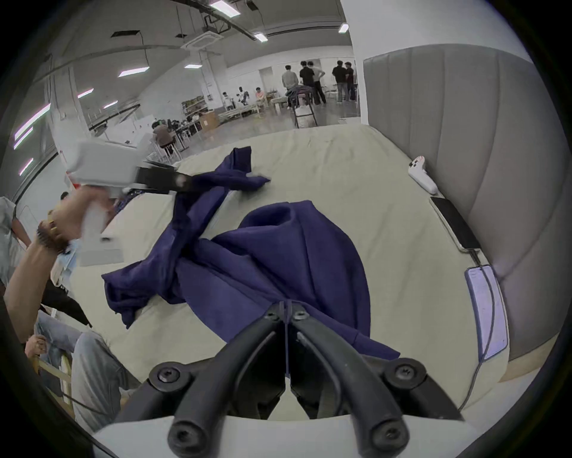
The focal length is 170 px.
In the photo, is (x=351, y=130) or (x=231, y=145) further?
(x=231, y=145)

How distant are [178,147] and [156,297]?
5.738m

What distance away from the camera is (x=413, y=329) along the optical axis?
155mm

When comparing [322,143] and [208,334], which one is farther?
[322,143]

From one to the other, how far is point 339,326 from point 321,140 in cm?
68.2

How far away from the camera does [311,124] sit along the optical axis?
2.583m

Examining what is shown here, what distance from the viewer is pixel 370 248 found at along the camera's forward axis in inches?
10.16

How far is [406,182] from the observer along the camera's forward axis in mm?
355

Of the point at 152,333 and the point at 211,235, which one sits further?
the point at 211,235

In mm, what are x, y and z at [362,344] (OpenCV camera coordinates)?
(78, 118, 136)

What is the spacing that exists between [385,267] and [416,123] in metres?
0.445

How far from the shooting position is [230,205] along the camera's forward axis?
0.429 meters

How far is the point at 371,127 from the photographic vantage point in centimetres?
71.1

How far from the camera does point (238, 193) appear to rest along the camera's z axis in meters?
0.463

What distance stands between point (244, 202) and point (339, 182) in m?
0.247

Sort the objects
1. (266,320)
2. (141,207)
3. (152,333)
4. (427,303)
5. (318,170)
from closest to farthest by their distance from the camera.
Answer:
(266,320)
(427,303)
(152,333)
(318,170)
(141,207)

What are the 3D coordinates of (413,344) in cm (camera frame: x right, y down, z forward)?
(16.3, 14.6, 14.2)

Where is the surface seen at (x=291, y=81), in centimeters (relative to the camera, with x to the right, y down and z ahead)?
(18.0, -483.2, 415.9)

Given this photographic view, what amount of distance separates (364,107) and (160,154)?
5.241m

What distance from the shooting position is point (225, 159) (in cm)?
49.1

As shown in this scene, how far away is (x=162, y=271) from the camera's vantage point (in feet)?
0.801

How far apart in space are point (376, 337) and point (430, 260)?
0.156 metres

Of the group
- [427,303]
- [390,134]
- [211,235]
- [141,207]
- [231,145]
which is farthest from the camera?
[231,145]
